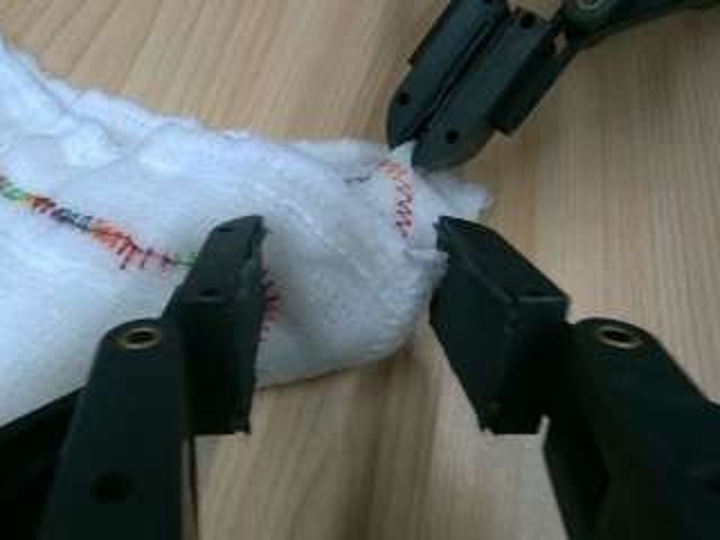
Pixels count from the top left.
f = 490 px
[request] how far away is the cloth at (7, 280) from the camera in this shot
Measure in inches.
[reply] Depth: 3.5 inches.
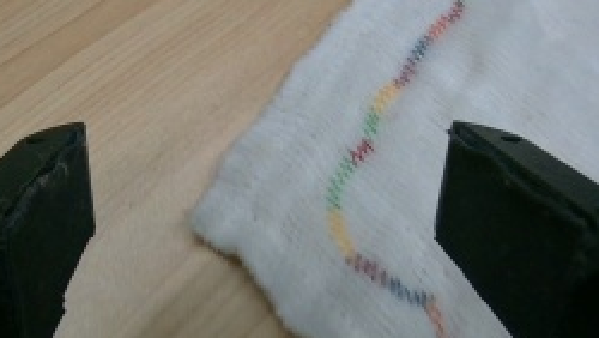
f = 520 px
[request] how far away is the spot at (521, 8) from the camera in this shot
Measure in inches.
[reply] Depth: 7.5 inches.
